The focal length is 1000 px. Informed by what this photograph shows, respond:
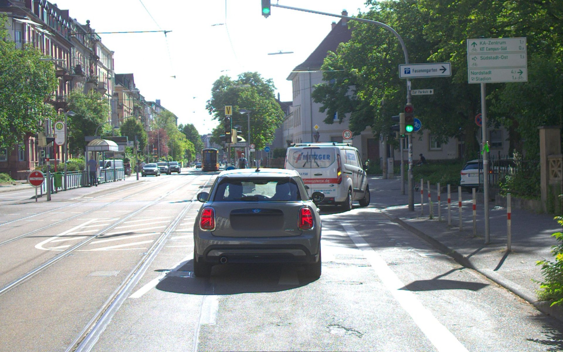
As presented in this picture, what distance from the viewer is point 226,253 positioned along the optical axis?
493 inches

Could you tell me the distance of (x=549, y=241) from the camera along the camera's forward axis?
16.8 meters

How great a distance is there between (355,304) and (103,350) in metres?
3.60

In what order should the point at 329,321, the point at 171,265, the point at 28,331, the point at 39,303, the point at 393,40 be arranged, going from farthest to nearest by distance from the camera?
the point at 393,40 → the point at 171,265 → the point at 39,303 → the point at 329,321 → the point at 28,331

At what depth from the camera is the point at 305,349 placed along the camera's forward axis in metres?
7.99

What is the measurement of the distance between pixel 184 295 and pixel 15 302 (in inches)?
72.6

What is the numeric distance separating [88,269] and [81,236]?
6.07 meters

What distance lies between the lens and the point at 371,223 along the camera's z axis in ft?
78.4

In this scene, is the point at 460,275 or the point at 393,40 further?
the point at 393,40

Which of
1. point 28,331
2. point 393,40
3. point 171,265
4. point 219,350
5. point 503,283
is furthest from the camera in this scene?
point 393,40

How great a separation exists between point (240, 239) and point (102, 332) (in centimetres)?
406

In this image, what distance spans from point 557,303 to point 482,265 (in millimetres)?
4618

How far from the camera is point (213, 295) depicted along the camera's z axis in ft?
37.2

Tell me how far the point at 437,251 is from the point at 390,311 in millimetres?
7033

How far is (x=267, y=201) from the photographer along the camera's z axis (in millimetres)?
12620

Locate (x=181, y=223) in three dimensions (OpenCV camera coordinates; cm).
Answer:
(-226, 117, 2323)

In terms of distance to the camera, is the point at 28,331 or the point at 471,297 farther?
the point at 471,297

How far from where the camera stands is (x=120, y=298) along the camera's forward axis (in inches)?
435

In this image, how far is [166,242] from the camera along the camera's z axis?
18.3m

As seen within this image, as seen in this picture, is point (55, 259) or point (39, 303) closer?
point (39, 303)

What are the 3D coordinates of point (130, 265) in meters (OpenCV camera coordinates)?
(-2.09, 1.30, 14.08)

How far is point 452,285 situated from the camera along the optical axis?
1239 centimetres

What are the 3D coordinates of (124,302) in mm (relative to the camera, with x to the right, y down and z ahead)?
(-1622, 1345, 10495)
